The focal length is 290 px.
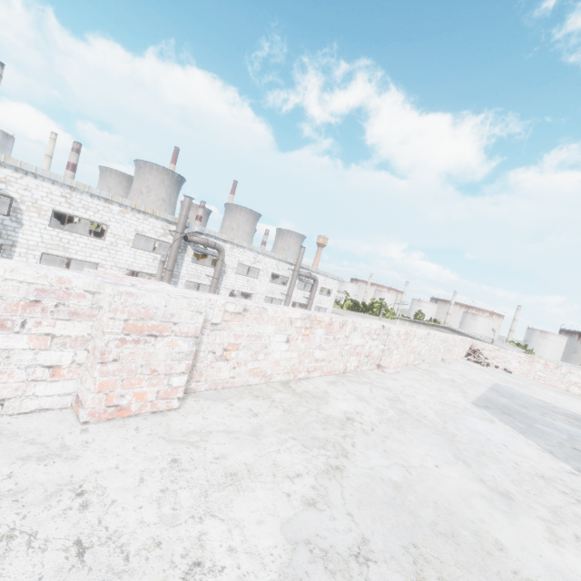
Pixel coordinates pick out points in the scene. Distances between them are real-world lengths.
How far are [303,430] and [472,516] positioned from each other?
46.7 inches

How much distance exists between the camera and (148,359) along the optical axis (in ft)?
6.07

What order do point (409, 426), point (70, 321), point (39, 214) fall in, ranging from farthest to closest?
1. point (39, 214)
2. point (409, 426)
3. point (70, 321)

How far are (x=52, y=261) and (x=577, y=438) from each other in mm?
39961

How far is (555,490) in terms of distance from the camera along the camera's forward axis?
8.20 ft

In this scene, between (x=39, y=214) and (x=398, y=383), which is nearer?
(x=398, y=383)

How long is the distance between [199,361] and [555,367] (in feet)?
42.5

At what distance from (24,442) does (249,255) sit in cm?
2634

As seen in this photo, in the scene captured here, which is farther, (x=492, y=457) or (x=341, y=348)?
(x=341, y=348)

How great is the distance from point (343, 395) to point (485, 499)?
5.04 ft

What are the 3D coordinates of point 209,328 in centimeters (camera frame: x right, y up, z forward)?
(-66, -31, 237)

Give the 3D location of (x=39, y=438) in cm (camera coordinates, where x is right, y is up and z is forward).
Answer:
(-128, -75, 148)

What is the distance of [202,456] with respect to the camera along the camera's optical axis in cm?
169

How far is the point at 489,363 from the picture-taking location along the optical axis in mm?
11055

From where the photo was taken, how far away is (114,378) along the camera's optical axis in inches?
68.0

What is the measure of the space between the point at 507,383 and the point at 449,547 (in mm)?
8310

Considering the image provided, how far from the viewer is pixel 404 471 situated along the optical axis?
2129 millimetres

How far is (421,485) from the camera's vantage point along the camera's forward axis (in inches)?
79.5

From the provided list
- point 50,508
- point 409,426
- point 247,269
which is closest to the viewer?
point 50,508

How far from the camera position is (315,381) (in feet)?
11.7

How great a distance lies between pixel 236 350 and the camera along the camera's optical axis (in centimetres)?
265

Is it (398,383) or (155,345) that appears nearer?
(155,345)

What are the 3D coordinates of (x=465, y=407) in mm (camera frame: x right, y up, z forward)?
(2611, -1743, 4340)
